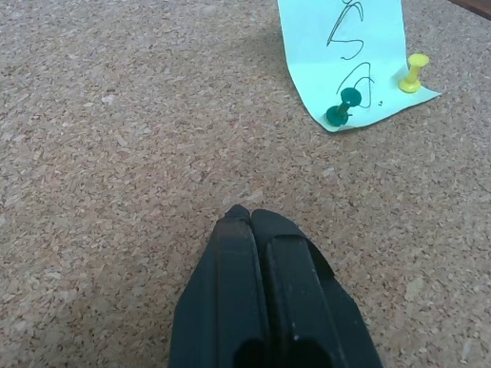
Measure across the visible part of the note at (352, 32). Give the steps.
True span: about 4.8 cm
Edge pixels: (285, 54), (403, 17)
Apparent span = sqrt((403 - 285)^2 + (54 - 17)^2) = 124 px
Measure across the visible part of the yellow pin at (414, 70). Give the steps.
True span: about 1.5 cm
Edge pixels: (406, 93), (422, 53)
Apparent span = sqrt((422 - 406)^2 + (93 - 53)^2) = 43 px
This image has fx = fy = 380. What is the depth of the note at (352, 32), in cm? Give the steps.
Distance = focal length * true span / apparent span = 380 * 4.8 / 124 = 14.7 cm
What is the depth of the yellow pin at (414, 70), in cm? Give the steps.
Distance = focal length * true span / apparent span = 380 * 1.5 / 43 = 13.3 cm
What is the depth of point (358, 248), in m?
0.103
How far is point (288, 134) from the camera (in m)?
0.124
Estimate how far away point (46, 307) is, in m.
0.090
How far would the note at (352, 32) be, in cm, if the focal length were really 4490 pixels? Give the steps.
Distance = focal length * true span / apparent span = 4490 * 4.8 / 124 = 173.8 cm
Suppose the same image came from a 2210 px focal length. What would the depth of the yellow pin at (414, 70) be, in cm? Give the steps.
Distance = focal length * true span / apparent span = 2210 * 1.5 / 43 = 77.1 cm
